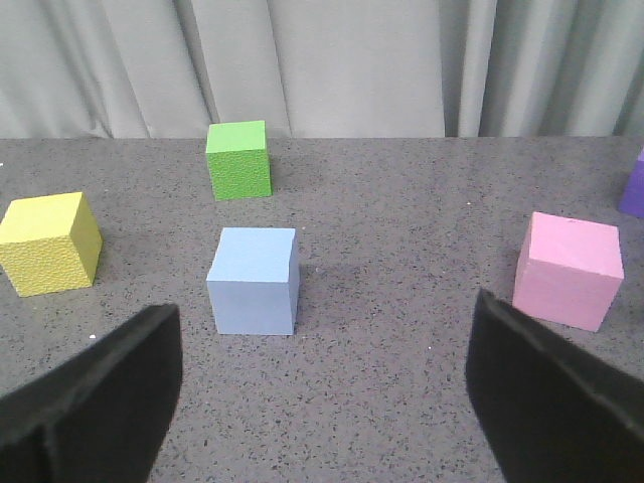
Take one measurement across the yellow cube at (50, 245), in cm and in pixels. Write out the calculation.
Physical span ≈ 8.4 cm
Opposite edges: (43, 196), (57, 291)
Span in the image = sqrt((57 - 43)^2 + (291 - 196)^2) = 96 px
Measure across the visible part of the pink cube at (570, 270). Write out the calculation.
Physical span ≈ 8.2 cm
Opposite edges: (557, 322), (583, 221)
Span in the image = sqrt((583 - 557)^2 + (322 - 221)^2) = 104 px
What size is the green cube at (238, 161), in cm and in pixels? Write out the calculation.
Physical span ≈ 8.1 cm
Opposite edges: (235, 123), (241, 197)
Span in the image = sqrt((241 - 235)^2 + (197 - 123)^2) = 74 px
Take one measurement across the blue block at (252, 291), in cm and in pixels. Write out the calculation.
Physical span ≈ 8.2 cm
Opposite edges: (251, 333), (254, 228)
Span in the image = sqrt((254 - 251)^2 + (333 - 228)^2) = 105 px
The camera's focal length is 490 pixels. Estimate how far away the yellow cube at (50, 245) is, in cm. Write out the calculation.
Distance from the camera = focal length * physical span / span in the image = 490 * 8.4 / 96 = 42.9 cm
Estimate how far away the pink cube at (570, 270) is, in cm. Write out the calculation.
Distance from the camera = focal length * physical span / span in the image = 490 * 8.2 / 104 = 38.6 cm
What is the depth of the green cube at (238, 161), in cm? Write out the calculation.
Distance from the camera = focal length * physical span / span in the image = 490 * 8.1 / 74 = 53.6 cm
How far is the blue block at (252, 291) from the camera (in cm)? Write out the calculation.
Distance from the camera = focal length * physical span / span in the image = 490 * 8.2 / 105 = 38.3 cm
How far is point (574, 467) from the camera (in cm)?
7.4
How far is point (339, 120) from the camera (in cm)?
62.9
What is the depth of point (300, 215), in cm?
51.0
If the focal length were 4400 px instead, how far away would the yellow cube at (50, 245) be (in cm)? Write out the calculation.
Distance from the camera = focal length * physical span / span in the image = 4400 * 8.4 / 96 = 385.0 cm
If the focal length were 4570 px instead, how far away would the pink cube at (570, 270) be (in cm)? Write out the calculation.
Distance from the camera = focal length * physical span / span in the image = 4570 * 8.2 / 104 = 360.3 cm
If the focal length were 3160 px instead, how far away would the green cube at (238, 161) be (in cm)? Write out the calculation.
Distance from the camera = focal length * physical span / span in the image = 3160 * 8.1 / 74 = 345.9 cm
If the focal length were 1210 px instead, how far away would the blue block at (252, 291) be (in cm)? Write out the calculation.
Distance from the camera = focal length * physical span / span in the image = 1210 * 8.2 / 105 = 94.5 cm
